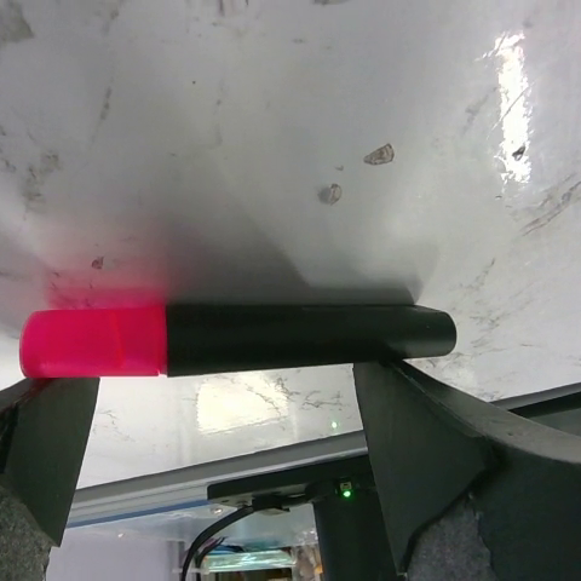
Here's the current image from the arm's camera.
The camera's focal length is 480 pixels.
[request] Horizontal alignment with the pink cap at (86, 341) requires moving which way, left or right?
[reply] left
